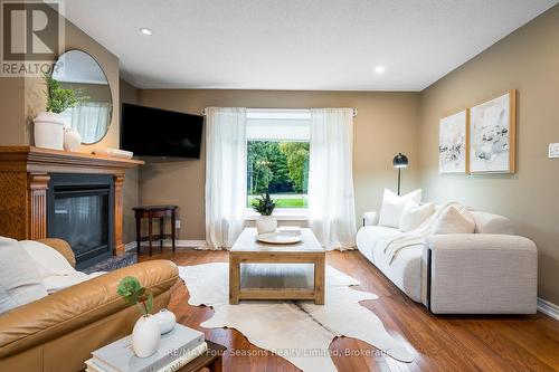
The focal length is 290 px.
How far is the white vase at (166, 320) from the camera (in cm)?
105.8
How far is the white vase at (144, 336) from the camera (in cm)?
93.8
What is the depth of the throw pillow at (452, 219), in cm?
267.4
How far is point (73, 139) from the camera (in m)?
2.55
